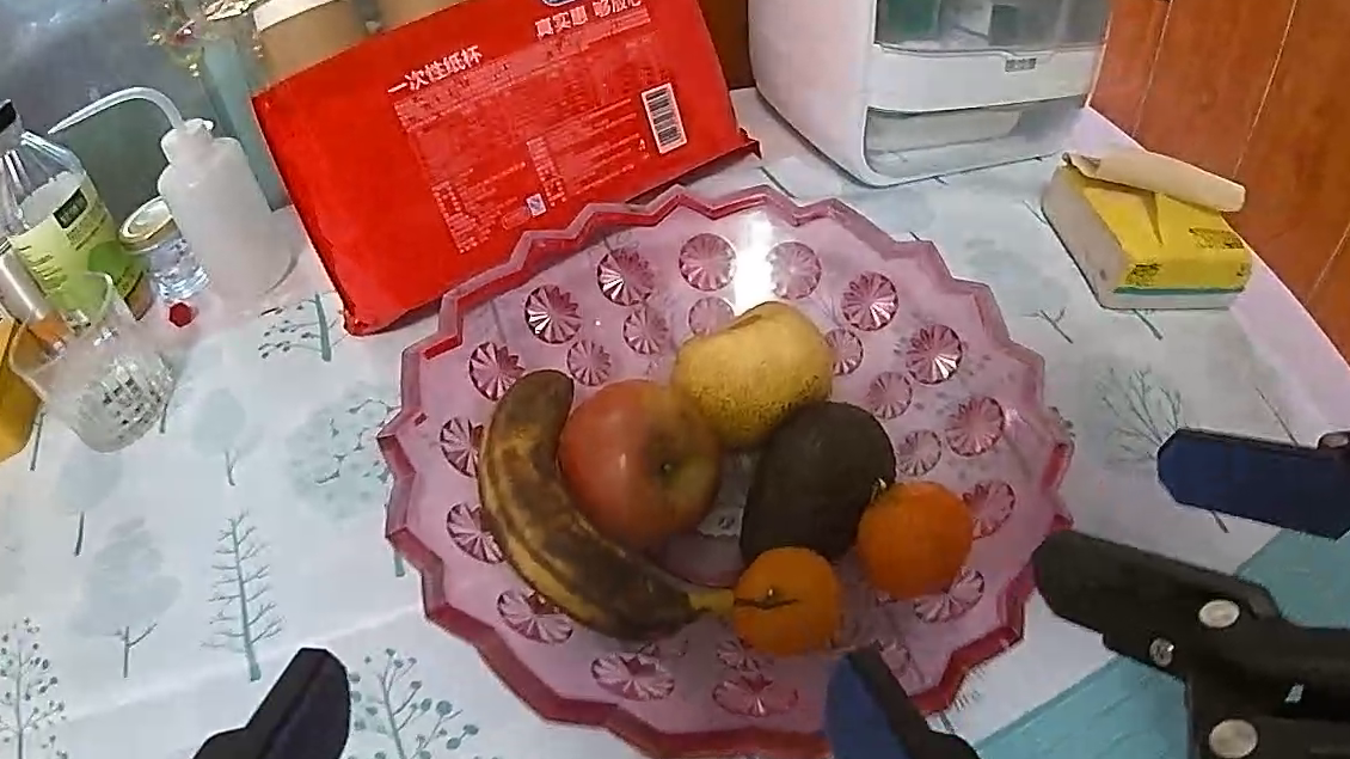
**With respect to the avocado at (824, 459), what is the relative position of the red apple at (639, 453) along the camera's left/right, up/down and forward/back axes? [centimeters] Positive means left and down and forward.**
(7.2, -0.2, 0.4)

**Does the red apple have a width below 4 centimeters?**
no

